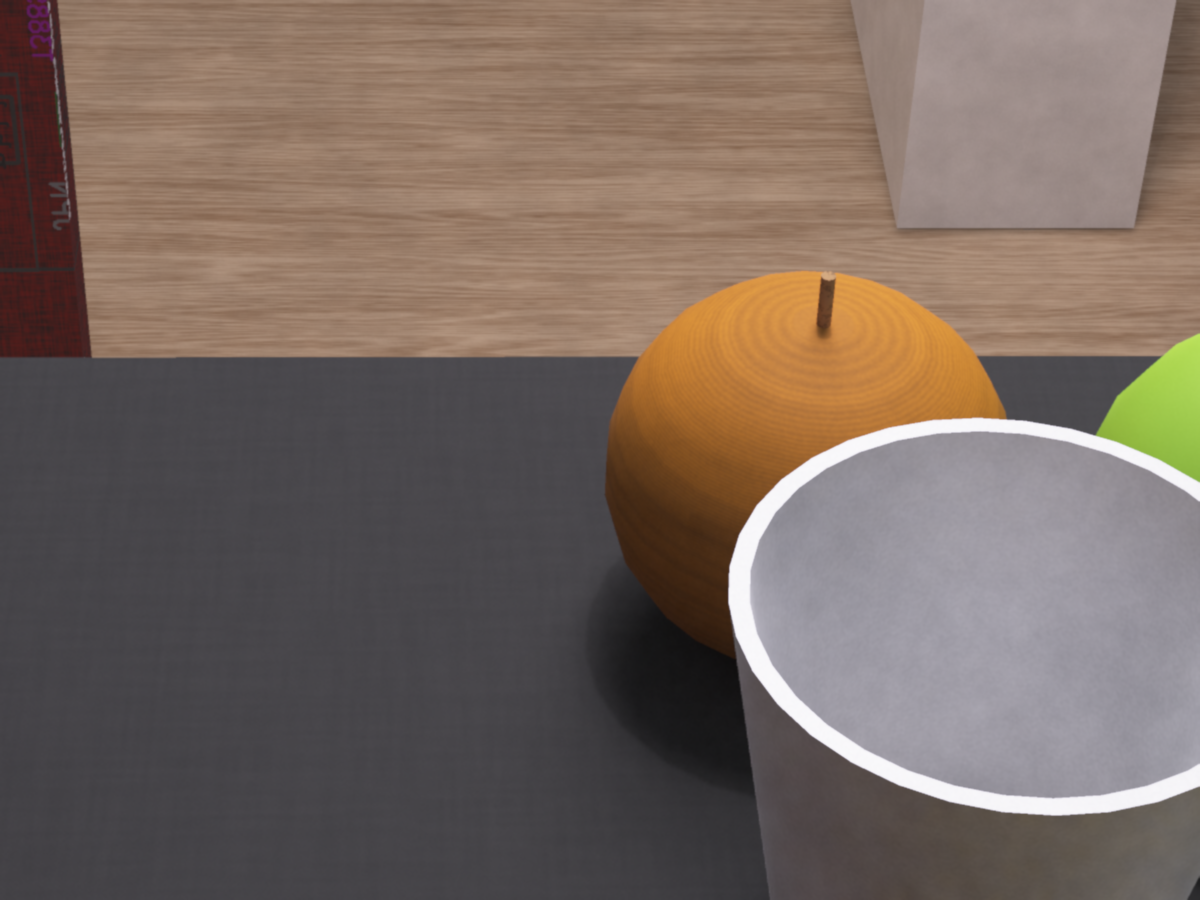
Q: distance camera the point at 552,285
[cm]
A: 192.5 cm
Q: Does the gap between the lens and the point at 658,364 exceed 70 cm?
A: no
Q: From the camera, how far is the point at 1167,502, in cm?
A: 46.3 cm
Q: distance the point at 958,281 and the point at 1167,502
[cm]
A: 149.2 cm
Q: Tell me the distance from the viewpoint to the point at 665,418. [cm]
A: 50.5 cm
